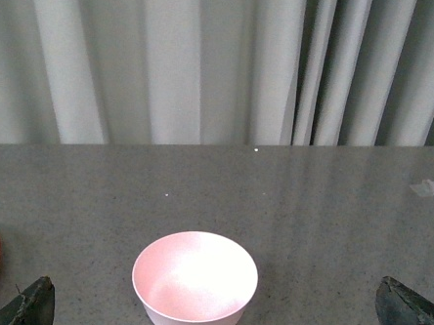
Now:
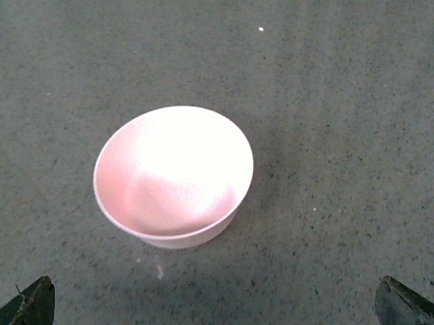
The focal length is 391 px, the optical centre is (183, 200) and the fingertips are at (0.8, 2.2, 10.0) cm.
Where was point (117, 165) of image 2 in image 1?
[151, 264]
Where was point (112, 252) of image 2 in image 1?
out of view
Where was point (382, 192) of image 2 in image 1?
[356, 320]
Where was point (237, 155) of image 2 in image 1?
[244, 273]
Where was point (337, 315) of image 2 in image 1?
out of view
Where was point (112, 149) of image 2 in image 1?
[149, 253]
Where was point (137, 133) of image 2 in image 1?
[170, 245]
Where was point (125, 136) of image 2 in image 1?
[160, 245]
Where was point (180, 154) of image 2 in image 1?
[198, 269]
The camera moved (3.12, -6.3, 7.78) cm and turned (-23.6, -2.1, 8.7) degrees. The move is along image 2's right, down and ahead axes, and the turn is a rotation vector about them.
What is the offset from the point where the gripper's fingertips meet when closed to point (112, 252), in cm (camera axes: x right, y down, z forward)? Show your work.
Match in image 1: out of view, so can't triangulate
Depth ≈ 30.6 cm
Right of the camera = (x - centre x) × depth / focal length = (112 - 183) × 30.6 / 391 = -5.6 cm
Down from the camera = (y - centre y) × depth / focal length = (252 - 200) × 30.6 / 391 = 4.1 cm
Offset = (right, down, depth) - fingertips = (-5.6, 4.1, 30.6) - (0.8, 2.2, 10.0) = (-6.4, 1.9, 20.6) cm
Between the fingers? no
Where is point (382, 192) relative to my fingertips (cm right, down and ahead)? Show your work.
Match in image 1: (356, 320)
Lens distortion: small
Corrected for the turn = (356, 320) rotated by (23.6, 2.1, -8.7) degrees = (373, 128)
Parallax in y = 128 - 192 = -64 px
Pixels from centre = 128 - 200 = -72 px
Depth = (focal length × move down - pixels from centre × move ahead) / parallax = (391 × (-6.3) - (-72) × 7.78) / (-64) = (-2463.3 - (-560.16)) / (-64) = -1903.14 / (-64) = 29.7 cm
Right of the camera ≈ 15.3 cm
Down from the camera ≈ -0.6 cm
Offset = (right, down, depth) - fingertips = (15.3, -0.6, 29.7) - (0.8, 2.2, 10.0) = (14.5, -2.8, 19.7) cm
Between the fingers? no
